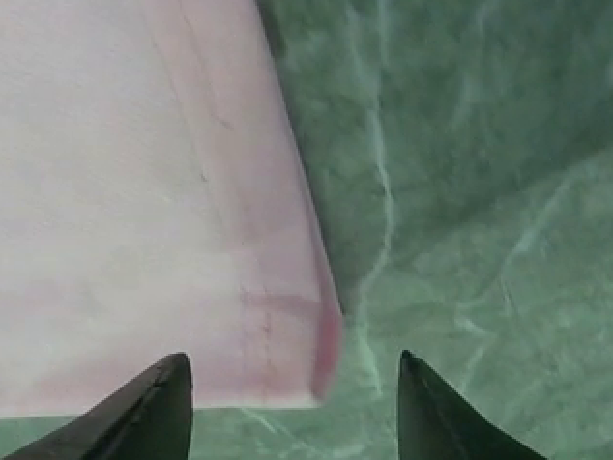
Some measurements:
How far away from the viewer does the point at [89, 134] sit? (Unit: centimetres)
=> Approximately 14.9 centimetres.
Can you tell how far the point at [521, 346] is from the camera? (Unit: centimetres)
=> Approximately 19.0 centimetres.
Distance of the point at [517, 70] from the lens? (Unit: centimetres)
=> Approximately 13.8 centimetres.
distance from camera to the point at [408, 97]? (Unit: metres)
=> Approximately 0.142 metres.
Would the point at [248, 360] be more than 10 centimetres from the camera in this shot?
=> Yes.
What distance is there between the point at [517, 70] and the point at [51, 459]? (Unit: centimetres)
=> Approximately 10.1 centimetres.
